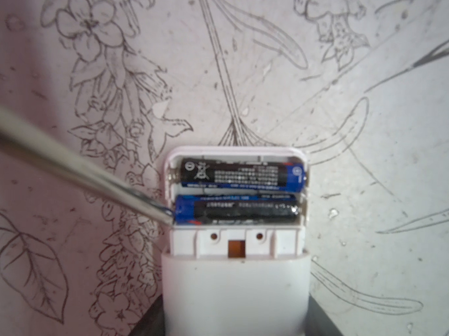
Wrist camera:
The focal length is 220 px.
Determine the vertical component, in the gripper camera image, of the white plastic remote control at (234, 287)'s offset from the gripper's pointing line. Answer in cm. Up 2.5 centimetres.
